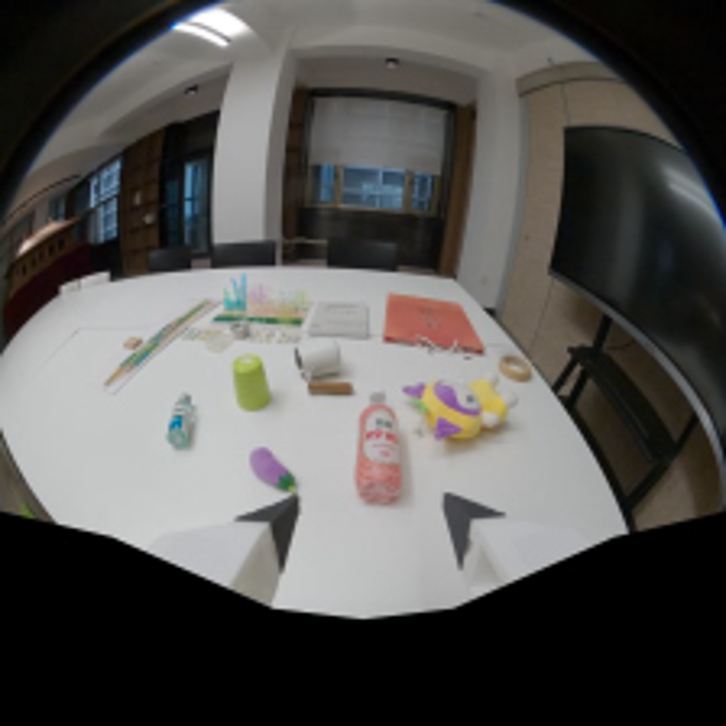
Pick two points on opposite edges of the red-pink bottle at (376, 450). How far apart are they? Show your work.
True size ~ 5.9 cm
Edges: (358, 450), (400, 450)
Size in the image = 400 - 358 = 42 px
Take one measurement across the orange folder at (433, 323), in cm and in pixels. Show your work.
True size ~ 27.5 cm
Edges: (388, 317), (471, 329)
Size in the image = sqrt((471 - 388)**2 + (329 - 317)**2) = 84 px
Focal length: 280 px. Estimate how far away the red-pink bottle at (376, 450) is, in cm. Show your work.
Depth = focal length * true size / size in the image = 280 * 5.9 / 42 = 39.3 cm
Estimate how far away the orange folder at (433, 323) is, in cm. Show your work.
Depth = focal length * true size / size in the image = 280 * 27.5 / 84 = 91.7 cm
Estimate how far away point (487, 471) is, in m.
0.427
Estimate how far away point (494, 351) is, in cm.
78.8
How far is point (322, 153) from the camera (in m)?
3.702
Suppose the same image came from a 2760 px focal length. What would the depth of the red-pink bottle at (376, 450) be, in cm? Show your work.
Depth = focal length * true size / size in the image = 2760 * 5.9 / 42 = 387.7 cm
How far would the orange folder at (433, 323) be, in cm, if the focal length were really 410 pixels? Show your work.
Depth = focal length * true size / size in the image = 410 * 27.5 / 84 = 134.2 cm
